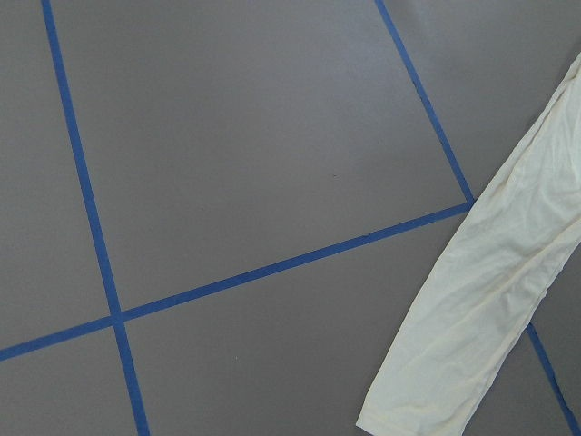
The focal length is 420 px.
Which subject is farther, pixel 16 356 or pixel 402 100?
pixel 402 100

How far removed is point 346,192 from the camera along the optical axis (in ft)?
1.536

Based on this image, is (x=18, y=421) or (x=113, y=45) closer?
(x=18, y=421)

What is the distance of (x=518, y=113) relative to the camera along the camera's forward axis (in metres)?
0.525

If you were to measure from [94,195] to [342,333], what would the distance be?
289 mm

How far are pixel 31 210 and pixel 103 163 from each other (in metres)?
0.083

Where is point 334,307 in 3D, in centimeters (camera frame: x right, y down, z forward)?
(4.5, 8.9, 43.2)

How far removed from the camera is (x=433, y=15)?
21.73 inches

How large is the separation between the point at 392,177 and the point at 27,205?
15.17 inches

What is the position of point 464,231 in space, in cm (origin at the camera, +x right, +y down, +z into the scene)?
(19.3, 1.2, 47.0)

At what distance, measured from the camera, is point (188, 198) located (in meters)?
0.445

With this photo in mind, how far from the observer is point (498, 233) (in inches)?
18.64

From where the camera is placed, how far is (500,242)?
47.1 cm

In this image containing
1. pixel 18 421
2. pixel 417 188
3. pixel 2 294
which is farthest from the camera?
pixel 417 188

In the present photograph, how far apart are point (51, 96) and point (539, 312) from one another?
58.0 centimetres

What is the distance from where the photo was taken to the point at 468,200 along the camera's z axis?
48.4 centimetres

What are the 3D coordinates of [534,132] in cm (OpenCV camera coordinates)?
(29.9, -10.9, 51.8)

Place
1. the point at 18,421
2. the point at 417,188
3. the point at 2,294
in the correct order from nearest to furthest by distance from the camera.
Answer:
the point at 18,421 → the point at 2,294 → the point at 417,188

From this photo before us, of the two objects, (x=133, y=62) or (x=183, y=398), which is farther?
(x=133, y=62)

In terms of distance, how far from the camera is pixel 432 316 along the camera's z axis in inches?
17.26

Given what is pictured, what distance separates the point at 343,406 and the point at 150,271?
0.230m

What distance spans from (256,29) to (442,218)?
315 mm

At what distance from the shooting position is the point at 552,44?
563mm
